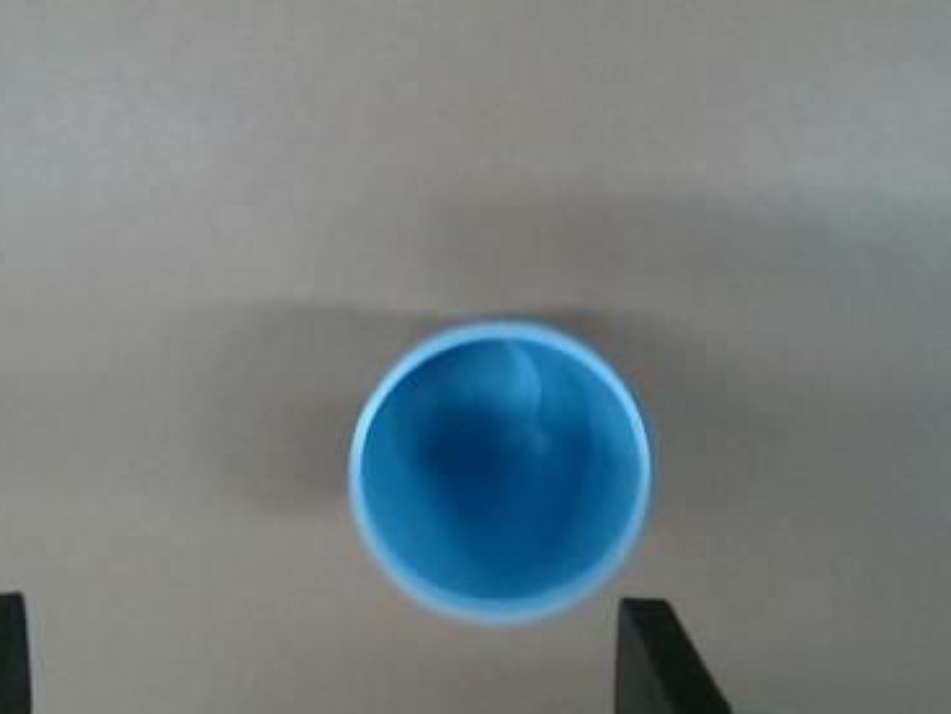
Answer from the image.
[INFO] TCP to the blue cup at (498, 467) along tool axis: 20 cm.
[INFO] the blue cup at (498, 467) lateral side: Right.
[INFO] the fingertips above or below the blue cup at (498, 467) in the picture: Below.
